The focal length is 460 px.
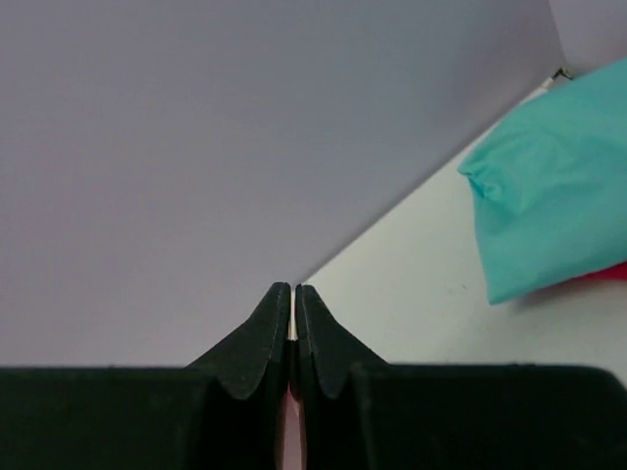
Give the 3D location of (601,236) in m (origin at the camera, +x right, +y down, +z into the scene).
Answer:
(0.259, 0.001, 0.421)

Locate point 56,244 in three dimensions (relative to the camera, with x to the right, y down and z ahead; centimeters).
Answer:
(-30.2, 1.1, 52.6)

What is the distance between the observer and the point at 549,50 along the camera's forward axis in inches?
24.53

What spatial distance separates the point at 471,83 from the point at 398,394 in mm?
646

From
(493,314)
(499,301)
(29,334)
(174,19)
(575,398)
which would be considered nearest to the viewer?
(575,398)

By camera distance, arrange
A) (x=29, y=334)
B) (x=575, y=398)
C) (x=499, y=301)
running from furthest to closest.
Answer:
(x=29, y=334)
(x=499, y=301)
(x=575, y=398)

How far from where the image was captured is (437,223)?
624 mm

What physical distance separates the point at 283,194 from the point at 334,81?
6.22 inches

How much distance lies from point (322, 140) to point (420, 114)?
0.458 feet

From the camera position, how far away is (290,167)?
584 millimetres

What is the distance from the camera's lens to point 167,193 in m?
0.540

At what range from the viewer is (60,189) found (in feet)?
1.601

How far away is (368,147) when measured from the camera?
610 millimetres

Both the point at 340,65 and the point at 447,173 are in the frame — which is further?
the point at 447,173

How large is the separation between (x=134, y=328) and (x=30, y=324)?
0.133 m

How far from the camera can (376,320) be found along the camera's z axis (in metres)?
0.603

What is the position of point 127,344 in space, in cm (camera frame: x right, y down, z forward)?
(-27.4, 16.2, 66.6)

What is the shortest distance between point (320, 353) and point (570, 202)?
44.8 centimetres

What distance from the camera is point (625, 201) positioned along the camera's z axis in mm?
418

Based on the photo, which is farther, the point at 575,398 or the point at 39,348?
the point at 39,348

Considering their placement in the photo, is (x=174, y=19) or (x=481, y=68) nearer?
(x=174, y=19)

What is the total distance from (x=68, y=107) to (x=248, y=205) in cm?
23.7

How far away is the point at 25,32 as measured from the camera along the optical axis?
390 millimetres
